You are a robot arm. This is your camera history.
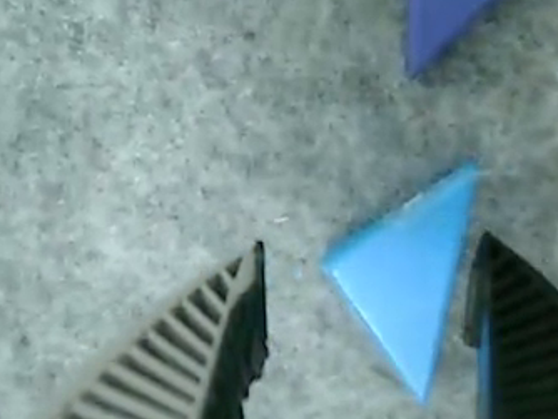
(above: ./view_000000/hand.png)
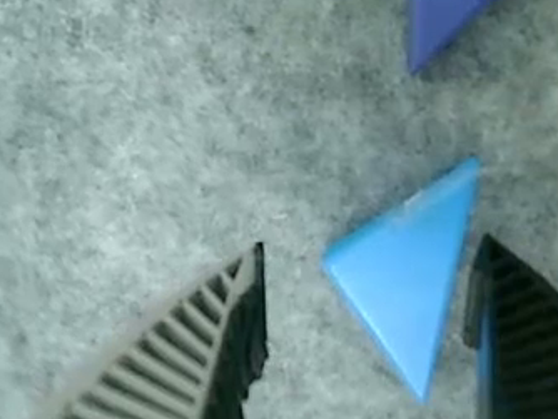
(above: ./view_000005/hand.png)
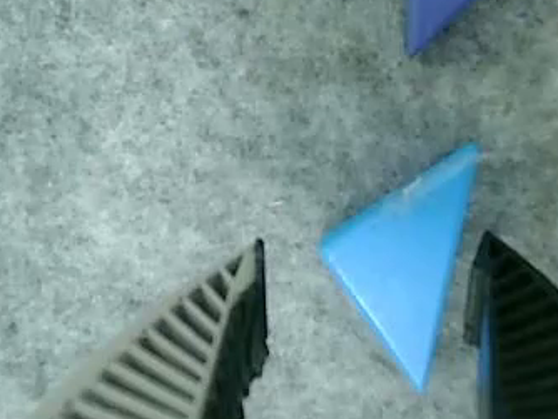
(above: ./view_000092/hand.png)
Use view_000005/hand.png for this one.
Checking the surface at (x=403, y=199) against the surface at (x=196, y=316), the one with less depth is the surface at (x=196, y=316).
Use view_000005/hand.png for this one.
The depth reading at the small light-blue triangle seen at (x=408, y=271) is 13.9cm.
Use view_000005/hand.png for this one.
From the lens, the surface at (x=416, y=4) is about 12.6cm away.
